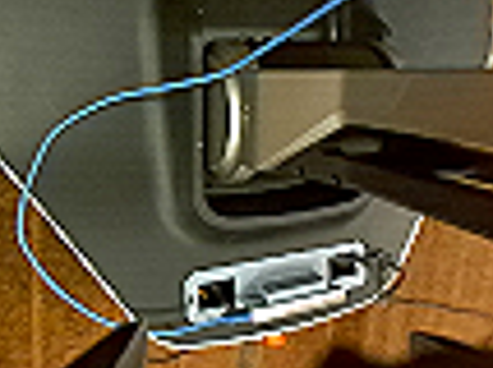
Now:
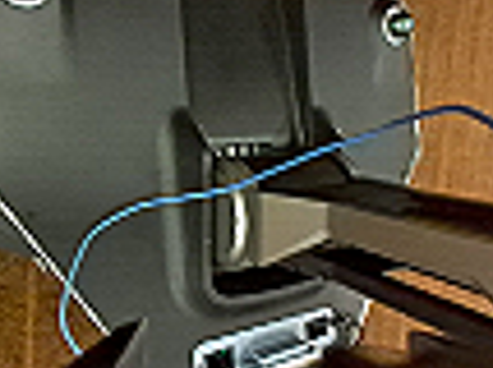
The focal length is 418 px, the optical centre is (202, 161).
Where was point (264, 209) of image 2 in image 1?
[261, 92]
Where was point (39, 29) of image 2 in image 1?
out of view
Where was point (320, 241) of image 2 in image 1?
[334, 130]
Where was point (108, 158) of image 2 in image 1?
[73, 40]
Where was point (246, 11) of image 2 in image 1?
out of view
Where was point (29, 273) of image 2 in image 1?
hidden
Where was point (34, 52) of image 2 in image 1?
out of view
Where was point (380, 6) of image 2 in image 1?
out of view
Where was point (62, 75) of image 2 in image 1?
out of view
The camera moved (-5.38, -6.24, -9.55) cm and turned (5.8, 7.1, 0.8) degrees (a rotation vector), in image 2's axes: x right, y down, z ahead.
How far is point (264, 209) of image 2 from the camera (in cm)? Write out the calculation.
In image 1: (261, 92)
Lens distortion: small
Without the rotation = (261, 92) rotated by (-5.8, -7.1, -0.8) degrees = (208, 135)
Shift in y = 135 - 209 = -74 px
Pixels from centre = 135 - 161 = -26 px
Depth = (focal length * move down - pixels from centre * move ahead) / shift = (418 * (-6.24) - (-26) * (-9.55)) / (-74) = (-2608.32 - 248.3) / (-74) = -2856.62 / (-74) = 38.6 cm
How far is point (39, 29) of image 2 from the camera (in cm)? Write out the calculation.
In image 1: out of view, so can't triangulate
Estimated depth ~ 41.6 cm
